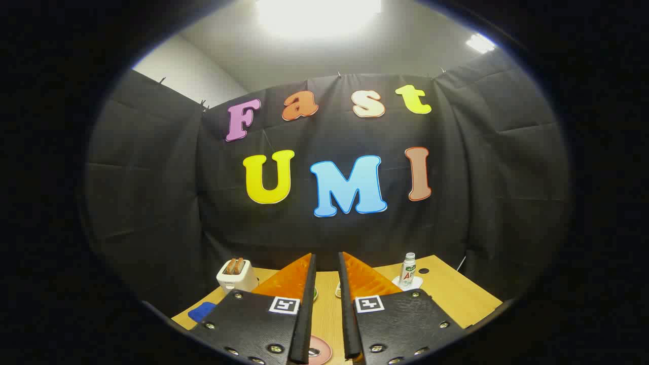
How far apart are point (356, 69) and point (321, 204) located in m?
1.916

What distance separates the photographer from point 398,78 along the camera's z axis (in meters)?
0.914

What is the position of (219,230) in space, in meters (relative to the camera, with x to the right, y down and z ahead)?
(-0.724, 0.317, 0.898)

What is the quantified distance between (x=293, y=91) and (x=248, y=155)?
61.0 cm

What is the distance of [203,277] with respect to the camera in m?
0.741

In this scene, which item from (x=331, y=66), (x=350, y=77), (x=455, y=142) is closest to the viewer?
(x=455, y=142)

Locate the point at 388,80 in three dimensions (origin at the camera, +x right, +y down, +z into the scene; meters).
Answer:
(0.443, -0.931, 0.923)

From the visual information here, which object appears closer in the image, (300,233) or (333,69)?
(300,233)

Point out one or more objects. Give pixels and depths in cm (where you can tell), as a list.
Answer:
- small bottle [407, 270]: 56.3 cm
- wooden table [451, 294]
- white toaster [233, 280]: 45.8 cm

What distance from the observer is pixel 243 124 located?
0.976 metres

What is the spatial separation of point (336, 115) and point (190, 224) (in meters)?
1.273

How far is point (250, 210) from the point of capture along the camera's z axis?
2.890 feet

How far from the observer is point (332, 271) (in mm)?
830

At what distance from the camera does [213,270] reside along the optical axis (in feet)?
2.834

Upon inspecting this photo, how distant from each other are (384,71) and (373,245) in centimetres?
211.5

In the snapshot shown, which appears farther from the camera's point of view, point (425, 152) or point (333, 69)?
point (333, 69)

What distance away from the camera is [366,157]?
87.0 cm

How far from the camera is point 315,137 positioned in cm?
90.7
